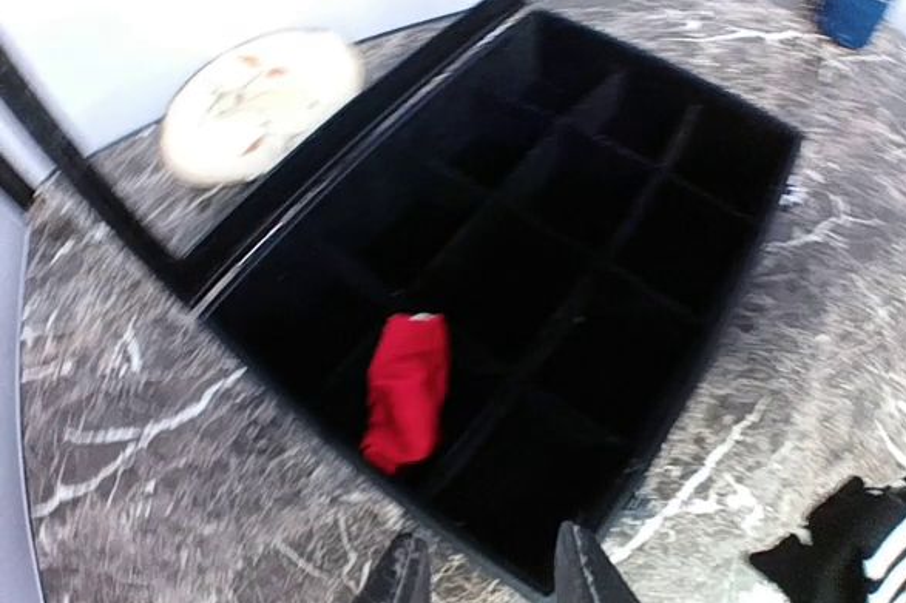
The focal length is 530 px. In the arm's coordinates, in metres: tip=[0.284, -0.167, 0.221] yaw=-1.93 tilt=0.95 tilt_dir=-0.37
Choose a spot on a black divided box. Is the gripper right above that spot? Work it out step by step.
Black divided box: pixel (571, 201)
Where the gripper would land: (489, 553)
Error right in the picture ~ 0.060 m
Error up in the picture ~ 0.217 m
Picture right, in the arm's axes = (cos(yaw), sin(yaw)) = (cos(-1.93), sin(-1.93)) = (-0.352, -0.936)
Picture up, in the arm's axes = (-sin(yaw), cos(yaw)) = (0.936, -0.352)
Move = error right * picture right + error up * picture up = 0.060 * (-0.352, -0.936) + 0.217 * (0.936, -0.352) = (0.182, -0.133) m
New position = tip + move = (0.284, -0.167) + (0.182, -0.133) = (0.466, -0.300) m
Length of the move = sqrt(0.182**2 + (-0.133)**2) = 0.225 m
Lined up (within 0.02 m)? 0.225 >= 0.02, so no
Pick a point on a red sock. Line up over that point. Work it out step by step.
Red sock: pixel (409, 366)
Where the gripper would land: (489, 553)
Error right in the picture ~ -0.041 m
Error up in the picture ~ 0.097 m
Picture right, in the arm's axes = (cos(yaw), sin(yaw)) = (cos(-1.93), sin(-1.93)) = (-0.352, -0.936)
Picture up, in the arm's axes = (-sin(yaw), cos(yaw)) = (0.936, -0.352)
Move = error right * picture right + error up * picture up = -0.041 * (-0.352, -0.936) + 0.097 * (0.936, -0.352) = (0.105, 0.004) m
New position = tip + move = (0.284, -0.167) + (0.105, 0.004) = (0.389, -0.163) m
Length of the move = sqrt(0.105**2 + 0.004**2) = 0.105 m
Already lined up (within 0.02 m)? 0.105 >= 0.02, so no
